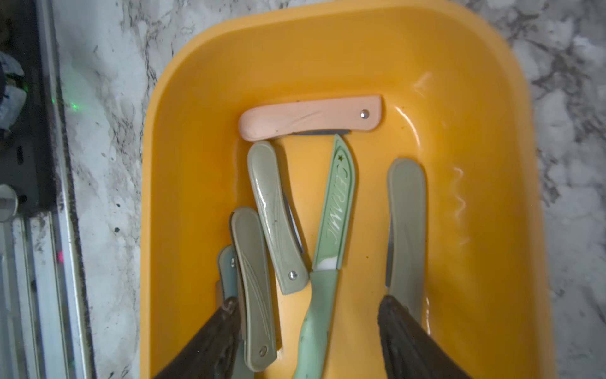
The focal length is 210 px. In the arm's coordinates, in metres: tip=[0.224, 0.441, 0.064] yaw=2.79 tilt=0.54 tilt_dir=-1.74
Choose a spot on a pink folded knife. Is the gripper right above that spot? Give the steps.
Pink folded knife: at (308, 116)
Where the gripper would land: (312, 275)
Error right in the picture ~ -0.002 m
Error up in the picture ~ 0.098 m
Picture right, in the arm's axes = (cos(yaw), sin(yaw)) = (cos(2.79), sin(2.79)) = (-0.939, 0.344)
Picture up, in the arm's axes = (-sin(yaw), cos(yaw)) = (-0.344, -0.939)
Move = error right * picture right + error up * picture up = -0.002 * (-0.939, 0.344) + 0.098 * (-0.344, -0.939) = (-0.032, -0.093) m
Goal = tip + move = (0.224, 0.441) + (-0.032, -0.093) = (0.192, 0.348) m
Distance to move = sqrt((-0.032)**2 + (-0.093)**2) = 0.098 m
Lined up (within 0.02 m)? 0.098 >= 0.02, so no
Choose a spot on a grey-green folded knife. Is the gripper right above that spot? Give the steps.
Grey-green folded knife: at (406, 223)
Where the gripper would land: (312, 275)
Error right in the picture ~ 0.057 m
Error up in the picture ~ 0.034 m
Picture right, in the arm's axes = (cos(yaw), sin(yaw)) = (cos(2.79), sin(2.79)) = (-0.939, 0.344)
Picture up, in the arm's axes = (-sin(yaw), cos(yaw)) = (-0.344, -0.939)
Move = error right * picture right + error up * picture up = 0.057 * (-0.939, 0.344) + 0.034 * (-0.344, -0.939) = (-0.065, -0.012) m
Goal = tip + move = (0.224, 0.441) + (-0.065, -0.012) = (0.159, 0.429) m
Distance to move = sqrt((-0.065)**2 + (-0.012)**2) = 0.066 m
Lined up (within 0.02 m)? 0.066 >= 0.02, so no
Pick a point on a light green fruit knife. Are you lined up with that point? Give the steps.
Light green fruit knife: at (335, 210)
Where the gripper would land: (312, 275)
Error right in the picture ~ 0.015 m
Error up in the picture ~ 0.040 m
Picture right, in the arm's axes = (cos(yaw), sin(yaw)) = (cos(2.79), sin(2.79)) = (-0.939, 0.344)
Picture up, in the arm's axes = (-sin(yaw), cos(yaw)) = (-0.344, -0.939)
Move = error right * picture right + error up * picture up = 0.015 * (-0.939, 0.344) + 0.040 * (-0.344, -0.939) = (-0.028, -0.032) m
Goal = tip + move = (0.224, 0.441) + (-0.028, -0.032) = (0.196, 0.409) m
Distance to move = sqrt((-0.028)**2 + (-0.032)**2) = 0.043 m
Lined up (within 0.02 m)? 0.043 >= 0.02, so no
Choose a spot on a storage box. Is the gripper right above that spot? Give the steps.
Storage box: at (475, 98)
Where the gripper would land: (312, 275)
Error right in the picture ~ 0.077 m
Error up in the picture ~ 0.089 m
Picture right, in the arm's axes = (cos(yaw), sin(yaw)) = (cos(2.79), sin(2.79)) = (-0.939, 0.344)
Picture up, in the arm's axes = (-sin(yaw), cos(yaw)) = (-0.344, -0.939)
Move = error right * picture right + error up * picture up = 0.077 * (-0.939, 0.344) + 0.089 * (-0.344, -0.939) = (-0.103, -0.057) m
Goal = tip + move = (0.224, 0.441) + (-0.103, -0.057) = (0.121, 0.384) m
Distance to move = sqrt((-0.103)**2 + (-0.057)**2) = 0.118 m
Lined up (within 0.02 m)? 0.118 >= 0.02, so no
